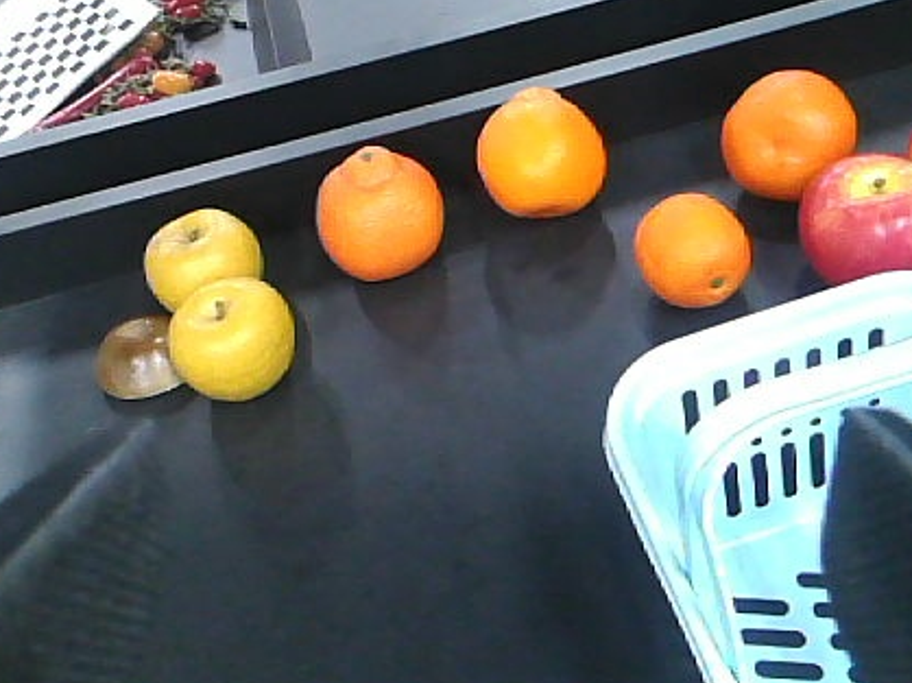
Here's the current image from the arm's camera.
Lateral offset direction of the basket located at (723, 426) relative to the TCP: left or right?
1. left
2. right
2.
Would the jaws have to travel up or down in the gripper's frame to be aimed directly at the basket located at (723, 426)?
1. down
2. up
1.
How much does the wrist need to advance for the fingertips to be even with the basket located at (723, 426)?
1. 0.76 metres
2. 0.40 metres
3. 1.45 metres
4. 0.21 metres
4.
